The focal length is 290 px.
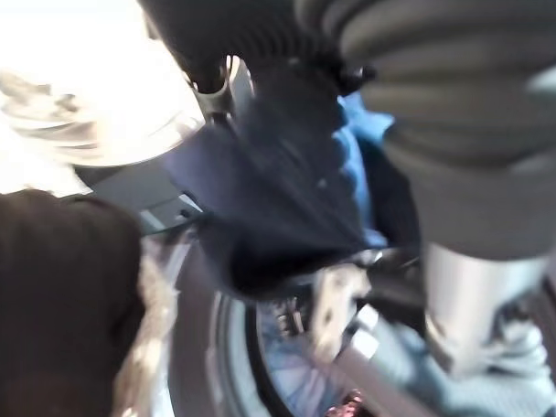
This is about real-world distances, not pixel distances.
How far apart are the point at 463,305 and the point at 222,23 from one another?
8.5cm

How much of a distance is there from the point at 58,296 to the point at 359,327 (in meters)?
0.105

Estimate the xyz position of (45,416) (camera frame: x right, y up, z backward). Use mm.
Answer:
(-68, -61, -80)

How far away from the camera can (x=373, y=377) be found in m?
0.115

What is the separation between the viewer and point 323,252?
0.099 meters

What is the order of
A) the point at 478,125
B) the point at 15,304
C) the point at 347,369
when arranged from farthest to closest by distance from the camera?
1. the point at 347,369
2. the point at 15,304
3. the point at 478,125

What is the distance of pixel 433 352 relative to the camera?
0.079 m

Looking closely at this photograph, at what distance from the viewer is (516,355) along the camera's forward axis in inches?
3.20

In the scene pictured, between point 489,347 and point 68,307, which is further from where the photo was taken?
point 68,307

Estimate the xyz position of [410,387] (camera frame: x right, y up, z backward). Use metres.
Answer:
(0.047, -0.064, -0.099)

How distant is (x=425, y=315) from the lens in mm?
74

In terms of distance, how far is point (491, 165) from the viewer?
0.166ft

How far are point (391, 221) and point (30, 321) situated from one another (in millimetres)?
118

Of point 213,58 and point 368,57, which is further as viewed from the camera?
point 213,58

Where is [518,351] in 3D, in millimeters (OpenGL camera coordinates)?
(68, -40, -78)

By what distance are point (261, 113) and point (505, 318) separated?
0.083 metres

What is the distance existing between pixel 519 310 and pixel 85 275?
0.442ft

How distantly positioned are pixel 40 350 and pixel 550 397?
16.7 cm

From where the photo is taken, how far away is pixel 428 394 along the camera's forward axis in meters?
0.096

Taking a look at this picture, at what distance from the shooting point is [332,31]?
63 millimetres

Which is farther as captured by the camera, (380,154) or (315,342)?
(315,342)

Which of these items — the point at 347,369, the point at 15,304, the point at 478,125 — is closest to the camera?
the point at 478,125

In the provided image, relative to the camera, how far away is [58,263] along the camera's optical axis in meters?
0.099
